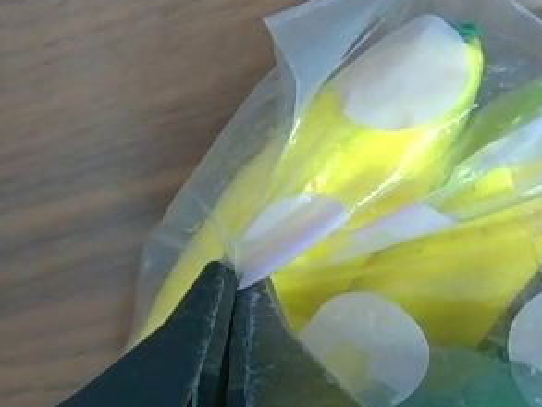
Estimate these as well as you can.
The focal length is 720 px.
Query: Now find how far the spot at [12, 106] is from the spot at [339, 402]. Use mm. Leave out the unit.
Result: 127
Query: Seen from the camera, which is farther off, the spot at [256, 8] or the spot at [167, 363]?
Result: spot at [256, 8]
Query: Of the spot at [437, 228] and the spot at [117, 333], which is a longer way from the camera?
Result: spot at [117, 333]
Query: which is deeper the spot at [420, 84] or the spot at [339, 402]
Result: spot at [420, 84]
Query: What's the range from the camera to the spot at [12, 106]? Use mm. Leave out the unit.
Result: 178
